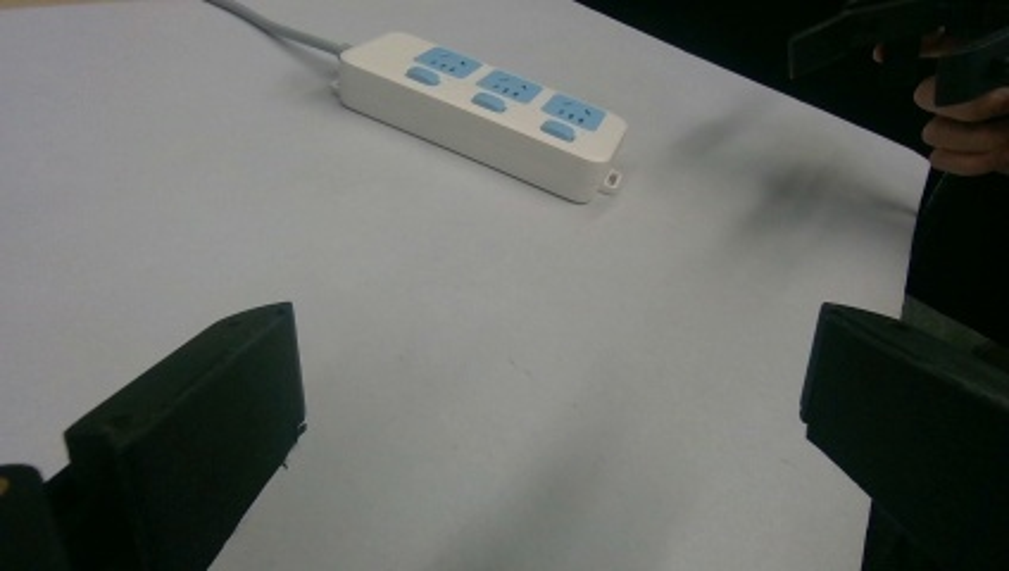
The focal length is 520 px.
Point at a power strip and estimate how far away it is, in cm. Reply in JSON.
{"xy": [489, 113], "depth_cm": 28.1}
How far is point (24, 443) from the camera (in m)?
0.145
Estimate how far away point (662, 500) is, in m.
0.175
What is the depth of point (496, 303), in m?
0.223
